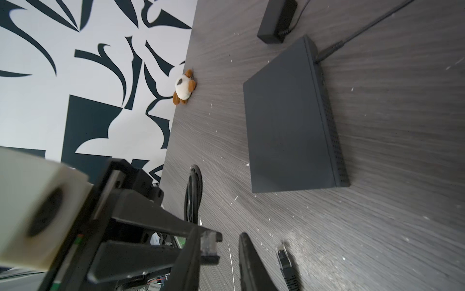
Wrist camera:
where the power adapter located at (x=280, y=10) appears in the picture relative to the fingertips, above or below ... above
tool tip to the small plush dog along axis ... 427mm
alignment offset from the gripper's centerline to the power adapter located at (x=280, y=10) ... right: 79mm, then up: 142mm
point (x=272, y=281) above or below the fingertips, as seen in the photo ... below
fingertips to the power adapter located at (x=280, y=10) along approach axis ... 208mm
